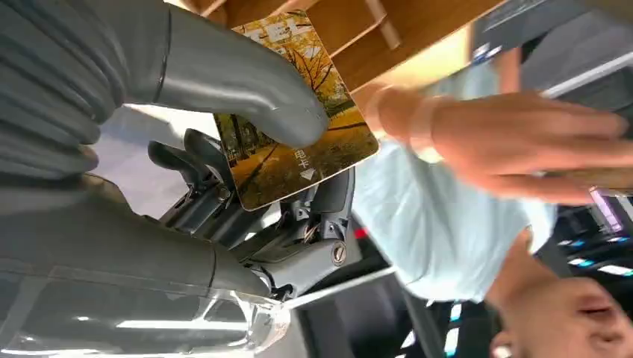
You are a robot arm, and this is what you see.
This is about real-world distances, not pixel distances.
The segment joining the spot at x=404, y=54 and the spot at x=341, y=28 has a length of 53 mm.
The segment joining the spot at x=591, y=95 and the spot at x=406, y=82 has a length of 3680 mm.
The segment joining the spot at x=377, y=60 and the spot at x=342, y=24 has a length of 40 mm.
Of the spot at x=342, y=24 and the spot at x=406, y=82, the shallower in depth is the spot at x=342, y=24.
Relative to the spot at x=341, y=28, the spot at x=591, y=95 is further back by 2901 mm.
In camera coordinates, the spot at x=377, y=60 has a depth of 260 mm.
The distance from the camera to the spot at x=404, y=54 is 250 mm.
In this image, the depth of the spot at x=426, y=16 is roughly 244 mm.
